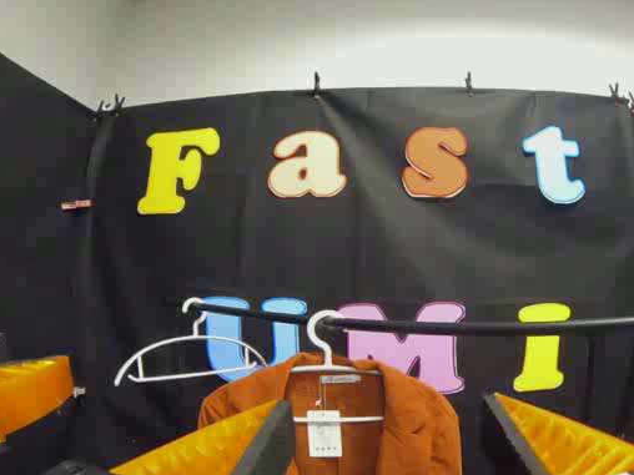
distance from camera to point (x=116, y=313) (millimeters): 1160
depth of point (x=603, y=92) (millimeters): 1102
point (x=116, y=313) distance from point (x=231, y=354) (millimeters): 418
point (x=582, y=26) to point (x=511, y=373) straight line (millimeters): 1892
measured distance point (x=231, y=352) to point (x=534, y=30) (millimeters): 1987
range to point (x=231, y=352) (millimeters): 1102
closest between point (x=534, y=30) and point (x=231, y=354): point (x=231, y=354)
